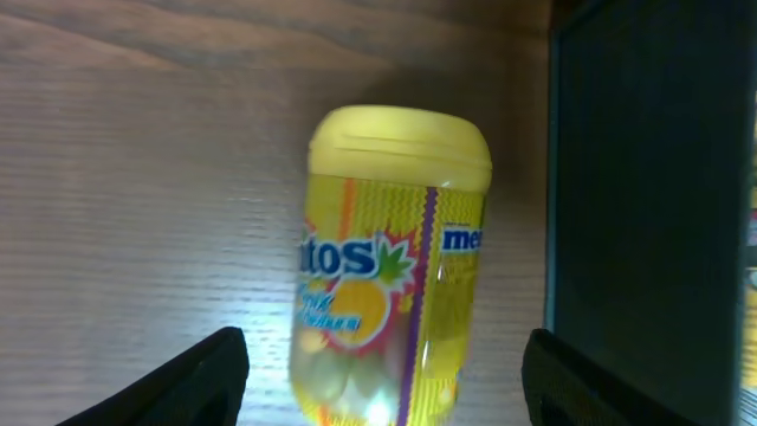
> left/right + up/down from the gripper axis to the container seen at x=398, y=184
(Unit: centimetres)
0.5 to the right, 3.6 up
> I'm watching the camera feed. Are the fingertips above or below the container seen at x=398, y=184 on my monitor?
below
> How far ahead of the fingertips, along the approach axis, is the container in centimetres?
2.0
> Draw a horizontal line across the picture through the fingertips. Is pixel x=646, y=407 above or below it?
below
